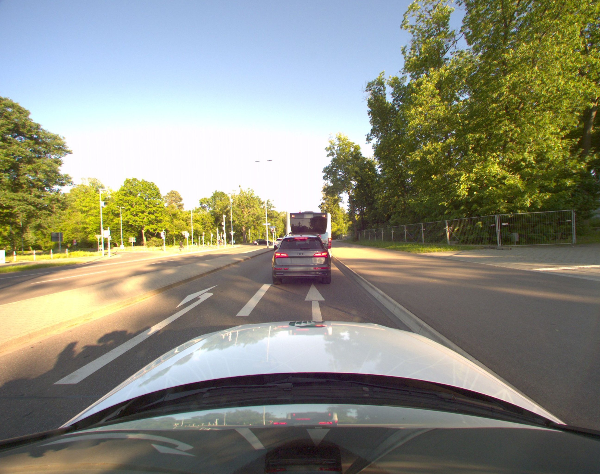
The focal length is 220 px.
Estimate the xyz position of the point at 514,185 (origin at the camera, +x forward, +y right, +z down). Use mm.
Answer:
(13236, 12382, -2923)

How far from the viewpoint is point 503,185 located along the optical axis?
15.6 meters

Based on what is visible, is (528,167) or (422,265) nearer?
(422,265)

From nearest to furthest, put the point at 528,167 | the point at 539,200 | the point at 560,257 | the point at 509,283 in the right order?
the point at 509,283, the point at 560,257, the point at 539,200, the point at 528,167

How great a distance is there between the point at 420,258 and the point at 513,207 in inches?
315

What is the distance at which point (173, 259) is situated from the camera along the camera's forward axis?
59.5 feet

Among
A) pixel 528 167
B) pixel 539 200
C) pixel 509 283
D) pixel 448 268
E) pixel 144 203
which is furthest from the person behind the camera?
pixel 144 203

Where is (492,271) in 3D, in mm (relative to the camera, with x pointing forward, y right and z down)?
(6926, 5814, 1087)

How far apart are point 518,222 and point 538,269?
9881mm

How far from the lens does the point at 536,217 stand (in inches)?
513

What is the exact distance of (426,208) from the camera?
1961 centimetres

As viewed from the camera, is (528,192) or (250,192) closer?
(528,192)

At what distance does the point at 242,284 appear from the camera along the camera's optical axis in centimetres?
737

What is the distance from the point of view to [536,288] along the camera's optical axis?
4795 millimetres

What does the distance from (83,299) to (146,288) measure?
1353mm

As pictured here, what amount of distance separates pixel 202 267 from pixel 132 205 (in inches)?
3020

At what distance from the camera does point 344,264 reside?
10.7m

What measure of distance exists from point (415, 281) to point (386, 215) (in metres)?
31.6

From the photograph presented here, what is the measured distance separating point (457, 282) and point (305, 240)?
168 inches

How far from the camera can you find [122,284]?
23.5 feet

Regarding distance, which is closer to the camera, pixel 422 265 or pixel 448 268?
pixel 448 268

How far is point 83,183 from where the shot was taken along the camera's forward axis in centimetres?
6889

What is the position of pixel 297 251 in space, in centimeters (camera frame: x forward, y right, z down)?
(672, -21, 46)
